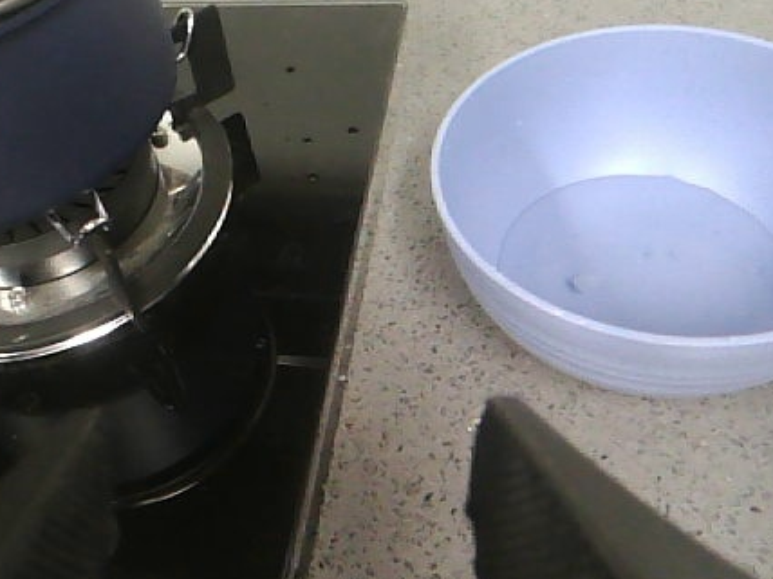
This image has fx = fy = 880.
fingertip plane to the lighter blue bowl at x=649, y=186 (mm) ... 247
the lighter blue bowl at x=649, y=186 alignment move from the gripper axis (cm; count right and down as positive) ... 14.7, 4.2
